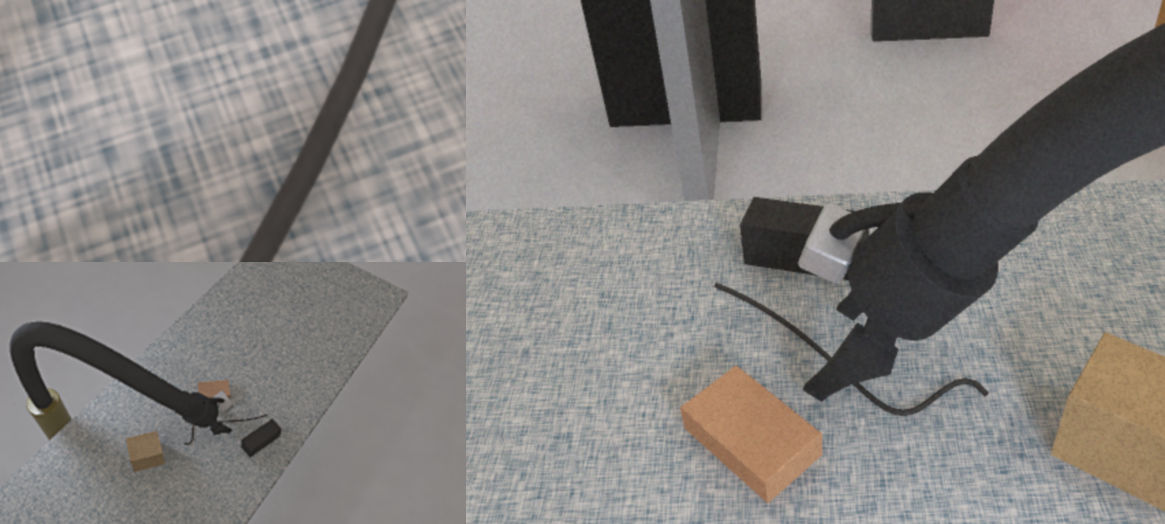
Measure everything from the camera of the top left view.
Estimate how far from the lens point 90,50 is.
1. 4.6 inches
2. 2.3 inches

1

Point 430,156 is less than 6.3 inches from camera, true?
1. No
2. Yes

2

How far away from the viewer does point 369,203 sit?
1. 17.2 inches
2. 2.0 inches
3. 8.5 inches
4. 4.2 inches

4

the depth at point 280,81?
1. 4.5 inches
2. 0.9 inches
3. 9.8 inches
4. 2.0 inches

1

Estimate the real-world distance between point 21,84 and point 280,81.
1. 0.9 inches
2. 1.8 inches
3. 0.5 inches
4. 3.6 inches

2

distance from camera to point 21,84?
1. 2.2 inches
2. 0.5 inches
3. 1.1 inches
4. 4.5 inches

4

